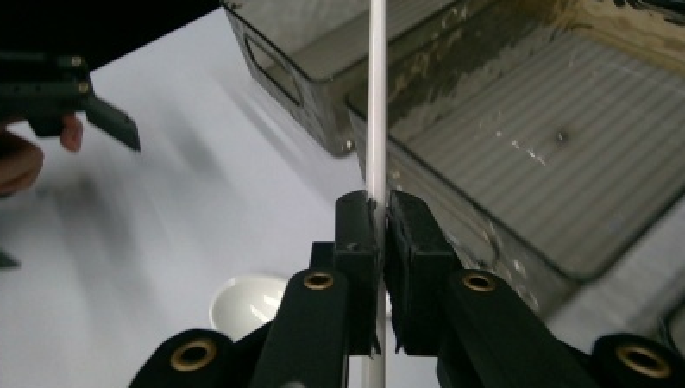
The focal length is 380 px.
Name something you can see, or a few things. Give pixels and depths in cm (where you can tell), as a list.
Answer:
- chopstick (375, 90)
- bin (580, 264): 21.7 cm

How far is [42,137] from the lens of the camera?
23.8 centimetres

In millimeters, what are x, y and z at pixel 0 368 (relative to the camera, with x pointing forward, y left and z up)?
(240, 221, -113)

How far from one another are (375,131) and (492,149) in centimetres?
19.1

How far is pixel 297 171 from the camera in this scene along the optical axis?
0.293 meters

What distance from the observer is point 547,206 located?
24.1cm

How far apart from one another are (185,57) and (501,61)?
0.323m

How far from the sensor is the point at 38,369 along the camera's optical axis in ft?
0.771

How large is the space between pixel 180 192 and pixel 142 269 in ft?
0.220

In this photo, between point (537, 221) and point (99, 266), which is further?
point (99, 266)

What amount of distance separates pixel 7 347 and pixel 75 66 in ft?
0.631

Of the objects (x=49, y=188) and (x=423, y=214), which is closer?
(x=423, y=214)

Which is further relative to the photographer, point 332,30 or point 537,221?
point 332,30

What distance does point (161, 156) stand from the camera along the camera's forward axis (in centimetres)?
32.9

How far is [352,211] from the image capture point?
9.1 cm

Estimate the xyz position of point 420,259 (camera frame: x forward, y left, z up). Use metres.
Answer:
(0.073, -0.015, -0.013)

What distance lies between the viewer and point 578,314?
0.659ft

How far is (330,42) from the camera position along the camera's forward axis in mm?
379
